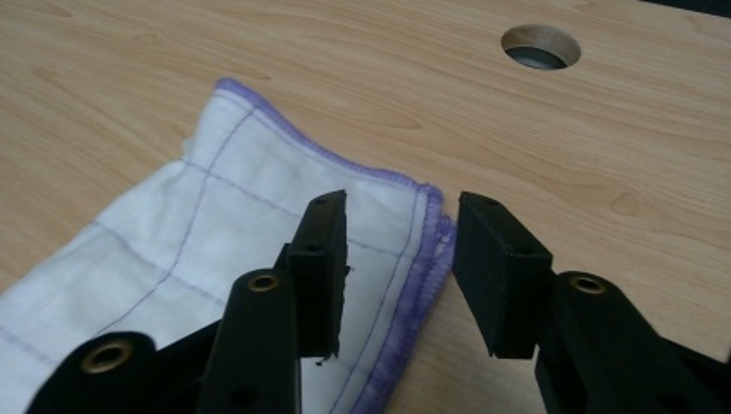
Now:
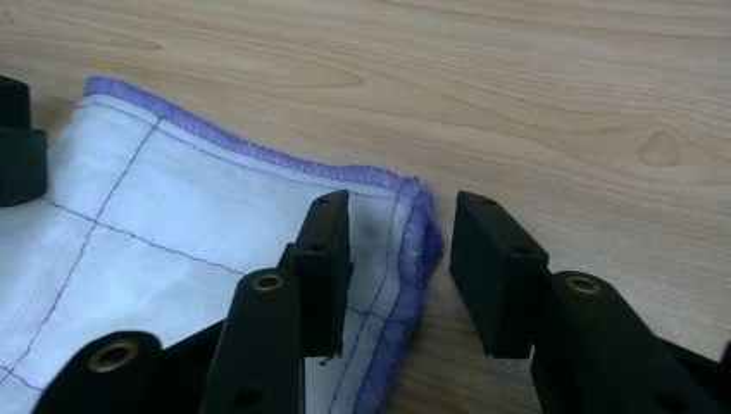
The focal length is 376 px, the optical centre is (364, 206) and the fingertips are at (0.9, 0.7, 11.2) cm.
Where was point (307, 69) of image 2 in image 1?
[380, 112]
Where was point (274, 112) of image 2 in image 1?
[354, 138]
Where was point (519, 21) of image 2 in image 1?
[538, 101]
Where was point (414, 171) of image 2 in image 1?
[438, 185]
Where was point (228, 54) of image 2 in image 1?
[321, 91]
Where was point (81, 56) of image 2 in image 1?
[210, 75]
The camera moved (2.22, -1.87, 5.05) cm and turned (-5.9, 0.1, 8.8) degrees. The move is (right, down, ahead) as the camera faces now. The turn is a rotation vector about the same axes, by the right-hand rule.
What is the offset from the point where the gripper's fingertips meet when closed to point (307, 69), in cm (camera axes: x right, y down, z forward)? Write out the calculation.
Match in image 1: (380, 112)
Lens distortion: small
With the camera's turn undone = (380, 112) rotated by (5.9, -0.1, -8.8) degrees = (362, 68)
Disparity in x = 362 − 307 = 55 px
Pixels from centre = 362 − 364 = -2 px
Depth = (focal length × move right − pixels from centre × move ahead) / disparity = (376 × 2.22 − (-2) × 5.05) / 55 = (834.72 − (-10.1)) / 55 = 844.82 / 55 = 15.4 cm
Right of the camera = (x − centre x) × depth / focal length = (307 − 364) × 15.4 / 376 = -2.3 cm
Down from the camera = (y − centre y) × depth / focal length = (69 − 206) × 15.4 / 376 = -5.6 cm
Offset = (right, down, depth) − fingertips = (-2.3, -5.6, 15.4) − (0.9, 0.7, 11.2) = (-3.2, -6.3, 4.2) cm
Between the fingers? no
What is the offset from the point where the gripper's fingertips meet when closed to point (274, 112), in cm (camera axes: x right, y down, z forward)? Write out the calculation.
Match in image 1: (354, 138)
Lens distortion: small
With the camera's turn undone = (354, 138) rotated by (5.9, -0.1, -8.8) degrees = (340, 100)
Disparity in x = 340 − 274 = 66 px
Pixels from centre = 340 − 364 = -24 px
Depth = (focal length × move right − pixels from centre × move ahead) / disparity = (376 × 2.22 − (-24) × 5.05) / 66 = (834.72 − (-121.2)) / 66 = 955.92 / 66 = 14.5 cm
Right of the camera = (x − centre x) × depth / focal length = (274 − 364) × 14.5 / 376 = -3.5 cm
Down from the camera = (y − centre y) × depth / focal length = (112 − 206) × 14.5 / 376 = -3.6 cm
Offset = (right, down, depth) − fingertips = (-3.5, -3.6, 14.5) − (0.9, 0.7, 11.2) = (-4.4, -4.3, 3.3) cm
Between the fingers? no
